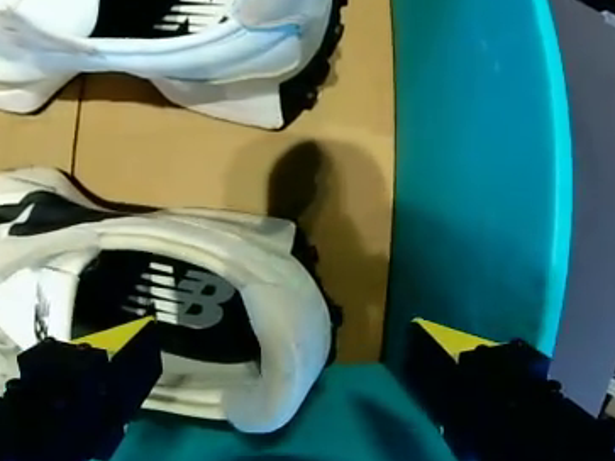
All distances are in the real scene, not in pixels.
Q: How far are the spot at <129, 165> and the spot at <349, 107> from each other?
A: Roughly 14.2 cm.
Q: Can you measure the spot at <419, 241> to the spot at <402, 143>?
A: Roughly 6.1 cm.
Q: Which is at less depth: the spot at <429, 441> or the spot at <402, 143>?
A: The spot at <429, 441>.
